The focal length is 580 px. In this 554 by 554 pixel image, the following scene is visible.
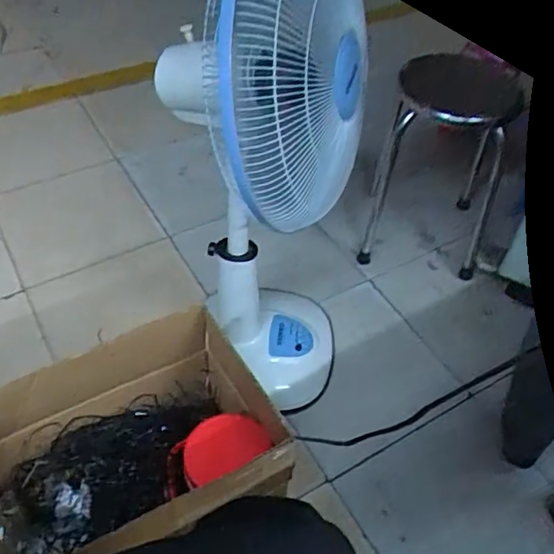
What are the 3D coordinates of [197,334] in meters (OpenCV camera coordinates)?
(-0.147, 0.107, 1.072)

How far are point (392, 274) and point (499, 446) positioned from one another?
0.532 m

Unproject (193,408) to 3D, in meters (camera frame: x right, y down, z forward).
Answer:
(-0.163, 0.256, 1.120)

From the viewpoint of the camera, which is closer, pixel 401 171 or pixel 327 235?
pixel 327 235

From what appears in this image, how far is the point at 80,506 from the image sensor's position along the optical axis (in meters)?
0.966

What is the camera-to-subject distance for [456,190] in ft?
5.827

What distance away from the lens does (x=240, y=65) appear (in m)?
0.639

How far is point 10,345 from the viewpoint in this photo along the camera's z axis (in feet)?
4.664

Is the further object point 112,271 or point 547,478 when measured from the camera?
point 112,271

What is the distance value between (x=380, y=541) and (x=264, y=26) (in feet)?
3.163

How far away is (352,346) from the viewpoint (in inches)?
55.54

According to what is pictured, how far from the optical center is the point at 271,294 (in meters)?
1.435

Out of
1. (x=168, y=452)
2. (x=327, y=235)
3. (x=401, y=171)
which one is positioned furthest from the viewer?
(x=401, y=171)

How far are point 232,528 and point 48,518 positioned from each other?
737mm

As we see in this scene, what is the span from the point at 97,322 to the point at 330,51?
0.971 metres

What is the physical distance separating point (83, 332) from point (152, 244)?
1.066ft

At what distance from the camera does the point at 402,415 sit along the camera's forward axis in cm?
144.4

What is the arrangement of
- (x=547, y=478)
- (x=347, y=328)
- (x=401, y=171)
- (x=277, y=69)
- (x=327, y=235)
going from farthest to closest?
1. (x=401, y=171)
2. (x=327, y=235)
3. (x=347, y=328)
4. (x=547, y=478)
5. (x=277, y=69)

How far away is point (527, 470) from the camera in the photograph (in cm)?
118.1

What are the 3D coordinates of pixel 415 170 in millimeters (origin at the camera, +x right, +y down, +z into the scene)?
(457, -353, 1908)

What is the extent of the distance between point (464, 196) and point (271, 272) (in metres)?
0.672

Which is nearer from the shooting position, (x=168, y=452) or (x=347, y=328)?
(x=168, y=452)

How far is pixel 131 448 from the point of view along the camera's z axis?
3.371 feet
